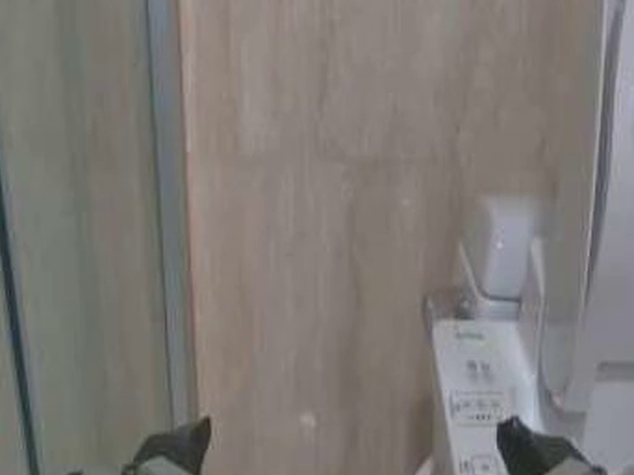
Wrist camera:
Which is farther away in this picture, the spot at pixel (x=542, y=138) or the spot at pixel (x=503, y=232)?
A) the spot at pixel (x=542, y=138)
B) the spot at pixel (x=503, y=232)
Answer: A) the spot at pixel (x=542, y=138)
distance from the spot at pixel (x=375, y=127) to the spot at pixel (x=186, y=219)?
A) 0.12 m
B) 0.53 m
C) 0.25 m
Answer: C) 0.25 m
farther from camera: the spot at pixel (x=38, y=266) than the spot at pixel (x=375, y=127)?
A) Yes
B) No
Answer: B) No
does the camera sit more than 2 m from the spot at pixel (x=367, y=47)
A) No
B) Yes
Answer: A) No
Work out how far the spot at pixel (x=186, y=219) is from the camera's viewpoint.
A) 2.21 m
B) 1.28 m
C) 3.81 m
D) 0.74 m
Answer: D) 0.74 m
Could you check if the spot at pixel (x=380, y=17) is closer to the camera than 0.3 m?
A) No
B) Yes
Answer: A) No
